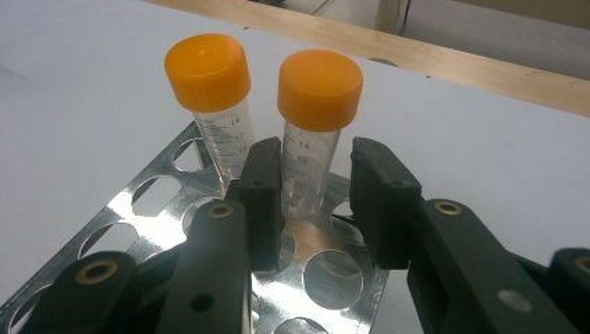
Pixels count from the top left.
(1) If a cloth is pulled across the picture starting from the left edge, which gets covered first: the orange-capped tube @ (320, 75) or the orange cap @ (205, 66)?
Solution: the orange cap
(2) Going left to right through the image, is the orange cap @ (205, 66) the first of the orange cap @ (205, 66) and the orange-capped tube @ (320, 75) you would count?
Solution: yes
